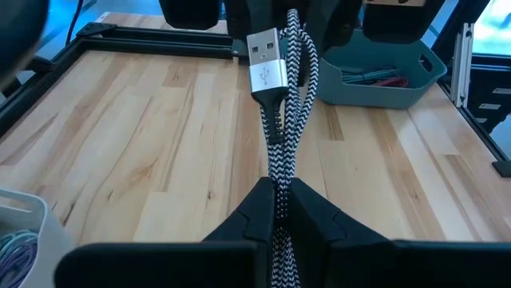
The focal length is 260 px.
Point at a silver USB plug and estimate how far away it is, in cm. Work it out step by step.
Location: (267, 69)
Endpoints: (250, 62), (280, 58)
Size in the image = sqrt((280 - 250)^2 + (62 - 58)^2) = 30 px
Physical size ≈ 1.3 cm
Depth = focal length * physical size / size in the image = 260 * 1.3 / 30 = 11.3 cm
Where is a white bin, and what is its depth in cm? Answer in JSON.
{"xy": [33, 218], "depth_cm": 24.1}
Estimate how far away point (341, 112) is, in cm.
44.3
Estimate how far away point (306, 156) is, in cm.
37.2
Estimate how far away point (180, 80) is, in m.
0.480
